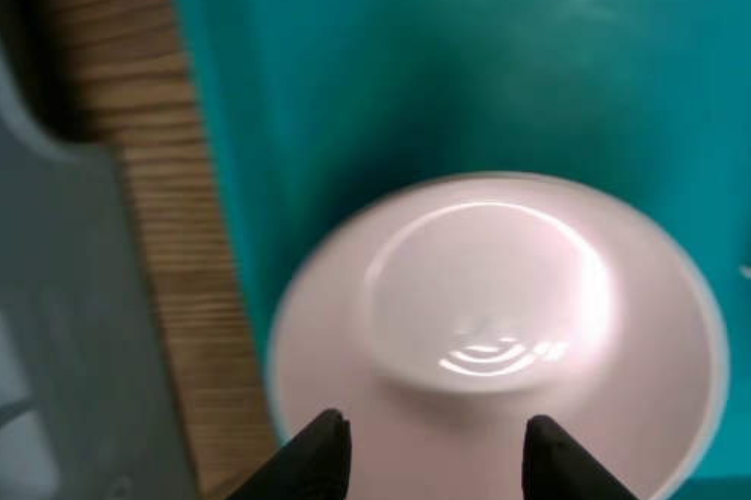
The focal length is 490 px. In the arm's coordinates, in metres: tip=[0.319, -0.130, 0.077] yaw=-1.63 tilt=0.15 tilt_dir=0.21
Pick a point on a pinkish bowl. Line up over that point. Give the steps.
Pinkish bowl: at (490, 337)
Where the gripper would land: (445, 294)
Gap right in the image: about 0.016 m
Gap up in the image: about -0.016 m
Image right, in the arm's axes = (cos(yaw), sin(yaw)) = (cos(-1.63), sin(-1.63)) = (-0.059, -0.998)
Image up, in the arm's axes = (-sin(yaw), cos(yaw)) = (0.998, -0.059)
Move = gap right * image right + gap up * image up = 0.016 * (-0.059, -0.998) + (-0.016) * (0.998, -0.059) = (-0.017, -0.015) m
New position = tip + move = (0.319, -0.130) + (-0.017, -0.015) = (0.302, -0.145) m
Length of the move = sqrt((-0.017)^2 + (-0.015)^2) = 0.023 m
Lined up before moving (within 0.02 m)? 0.023 >= 0.02, so no
